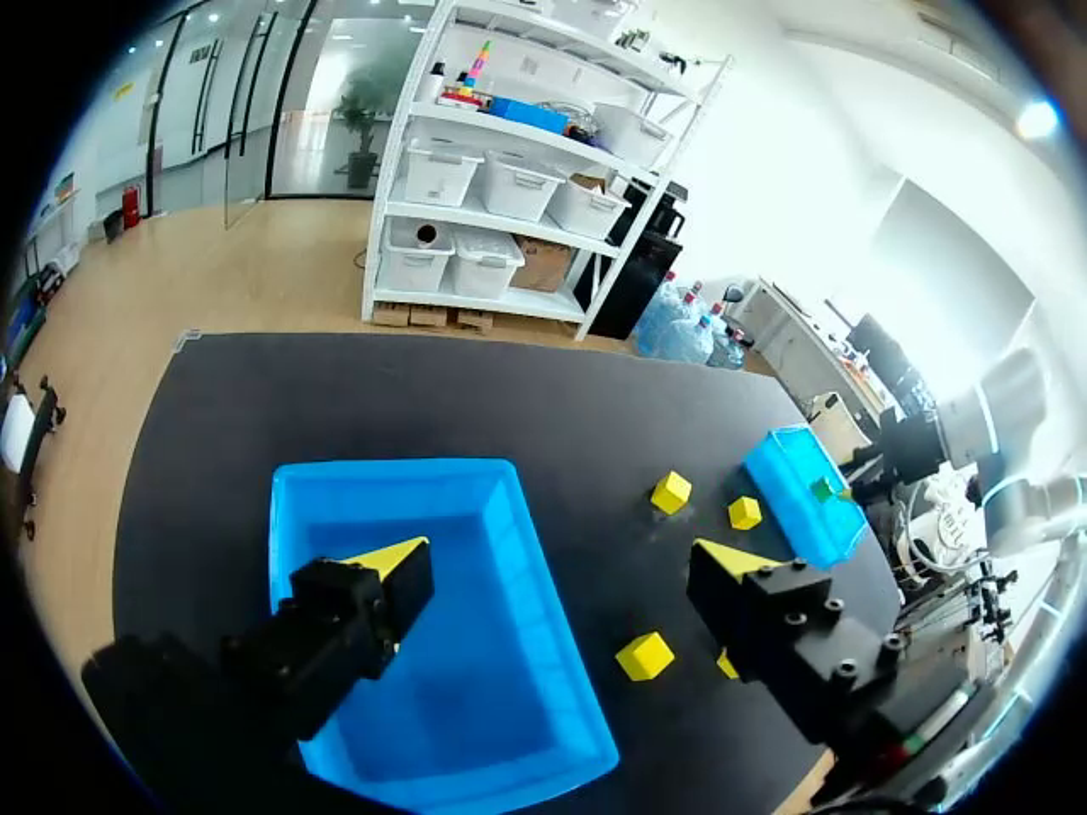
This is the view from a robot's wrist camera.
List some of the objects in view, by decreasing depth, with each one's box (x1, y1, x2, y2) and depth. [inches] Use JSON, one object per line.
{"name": "white metal shelf", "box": [374, 273, 584, 324], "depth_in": 71.5}
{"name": "cardboard box", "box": [510, 236, 572, 292], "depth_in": 65.4}
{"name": "cardboard box", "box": [457, 309, 494, 334], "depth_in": 64.7}
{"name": "cardboard box", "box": [409, 306, 447, 328], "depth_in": 61.0}
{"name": "cardboard box", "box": [372, 302, 411, 328], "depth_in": 56.9}
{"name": "white plastic storage bin", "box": [450, 226, 525, 299], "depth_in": 56.2}
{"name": "white plastic storage bin", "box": [549, 182, 632, 239], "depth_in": 55.0}
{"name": "white plastic storage bin", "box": [377, 219, 455, 292], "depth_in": 51.8}
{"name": "white metal shelf", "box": [411, 102, 656, 183], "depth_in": 48.5}
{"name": "white metal shelf", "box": [386, 178, 620, 258], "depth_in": 48.1}
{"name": "white plastic storage bin", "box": [482, 151, 566, 222], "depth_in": 48.0}
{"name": "white plastic storage bin", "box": [593, 104, 673, 168], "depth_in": 43.8}
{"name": "white plastic storage bin", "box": [404, 138, 484, 207], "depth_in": 41.8}
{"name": "large blue plastic tray", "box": [744, 426, 866, 569], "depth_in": 16.9}
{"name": "yellow cube", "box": [729, 496, 763, 530], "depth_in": 15.2}
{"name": "yellow cube", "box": [651, 470, 691, 514], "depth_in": 14.2}
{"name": "yellow cube", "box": [617, 632, 674, 681], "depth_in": 9.0}

